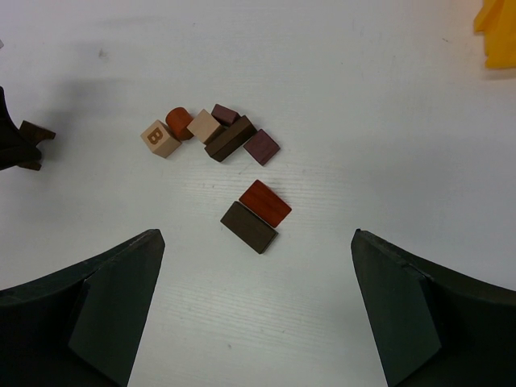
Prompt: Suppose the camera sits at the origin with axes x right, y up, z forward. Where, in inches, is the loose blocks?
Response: [-1.9, 2.7, 14.0]

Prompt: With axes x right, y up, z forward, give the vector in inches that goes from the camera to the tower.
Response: [0.1, -1.0, 13.5]

